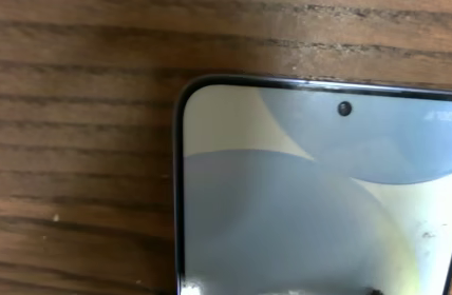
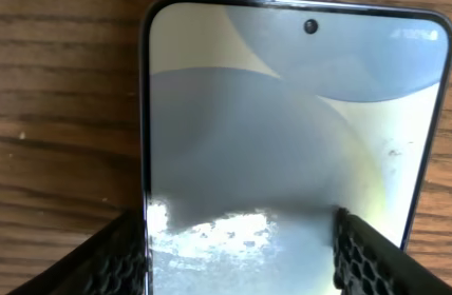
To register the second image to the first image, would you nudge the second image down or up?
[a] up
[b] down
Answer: [b]
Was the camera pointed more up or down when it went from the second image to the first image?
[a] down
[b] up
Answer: [b]
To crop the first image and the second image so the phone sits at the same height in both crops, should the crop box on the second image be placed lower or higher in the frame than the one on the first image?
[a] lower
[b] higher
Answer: [b]
